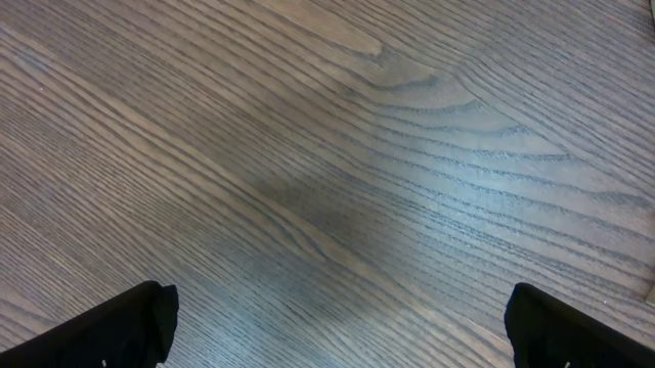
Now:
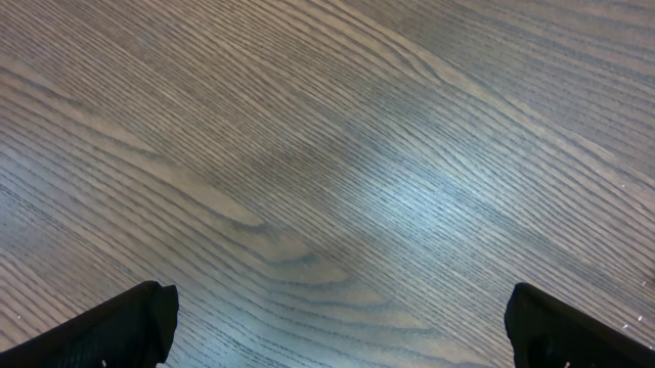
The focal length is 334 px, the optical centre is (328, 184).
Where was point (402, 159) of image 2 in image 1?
[285, 338]
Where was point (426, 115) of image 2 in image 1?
[310, 293]
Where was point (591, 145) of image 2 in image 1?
[483, 332]
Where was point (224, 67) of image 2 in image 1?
[110, 235]
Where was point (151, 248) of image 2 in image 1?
out of view
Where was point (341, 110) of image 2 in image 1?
[224, 285]
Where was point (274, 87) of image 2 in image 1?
[159, 258]
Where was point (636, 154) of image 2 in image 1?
hidden
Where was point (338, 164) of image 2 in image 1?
[222, 339]
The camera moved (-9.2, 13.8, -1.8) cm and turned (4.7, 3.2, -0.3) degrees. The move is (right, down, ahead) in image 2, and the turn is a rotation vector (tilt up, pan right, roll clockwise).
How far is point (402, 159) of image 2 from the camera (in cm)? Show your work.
Match in image 1: (285, 338)
Lens distortion: small
Without the rotation = (285, 338) rotated by (-4.7, -3.2, 0.3) degrees = (263, 374)
Shift in y = 374 - 159 = 215 px
Pixels from centre = 374 - 184 = 190 px
Depth = (focal length * move down - pixels from centre * move ahead) / shift = (334 * 13.8 - 190 * (-1.8)) / 215 = (4609.2 - (-342)) / 215 = 4951.2 / 215 = 23.0 cm
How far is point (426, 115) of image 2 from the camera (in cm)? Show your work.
Match in image 1: (310, 293)
Lens distortion: small
Without the rotation = (310, 293) rotated by (-4.7, -3.2, 0.3) degrees = (290, 325)
Shift in y = 325 - 115 = 210 px
Pixels from centre = 325 - 184 = 141 px
Depth = (focal length * move down - pixels from centre * move ahead) / shift = (334 * 13.8 - 141 * (-1.8)) / 210 = (4609.2 - (-253.8)) / 210 = 4863 / 210 = 23.2 cm
